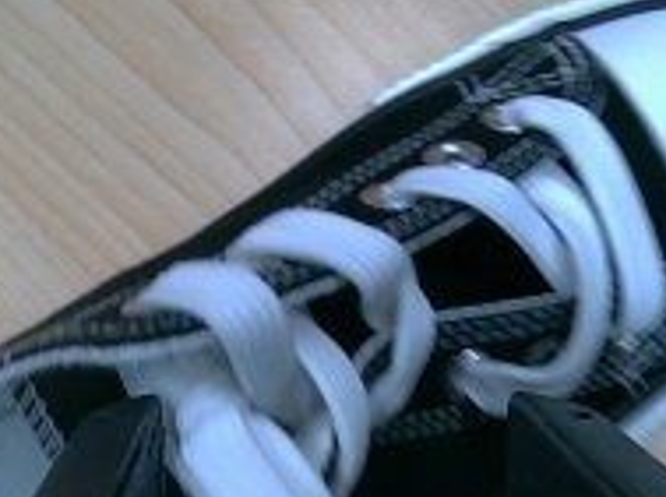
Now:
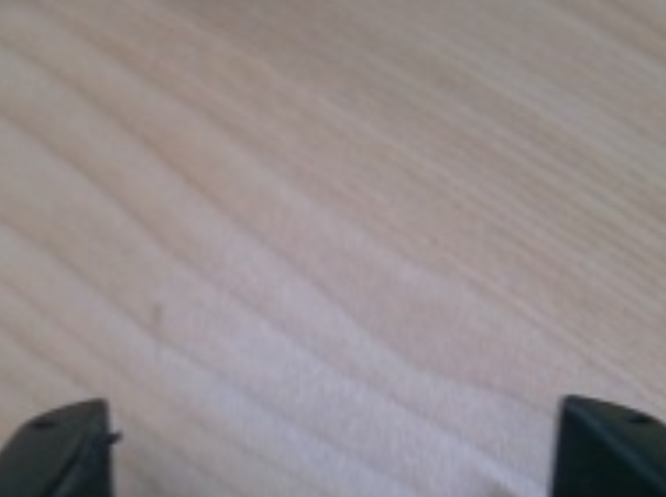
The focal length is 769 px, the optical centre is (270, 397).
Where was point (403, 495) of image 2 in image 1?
hidden
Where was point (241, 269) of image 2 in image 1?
hidden
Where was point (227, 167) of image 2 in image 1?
[364, 95]
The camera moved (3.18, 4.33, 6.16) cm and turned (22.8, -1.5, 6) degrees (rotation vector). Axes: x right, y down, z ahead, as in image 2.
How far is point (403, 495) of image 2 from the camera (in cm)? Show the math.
Match in image 1: hidden, so can't triangulate
Depth by eye ≈ 11.1 cm
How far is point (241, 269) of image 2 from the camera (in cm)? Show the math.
Match in image 1: hidden, so can't triangulate
Depth by eye ≈ 12.8 cm
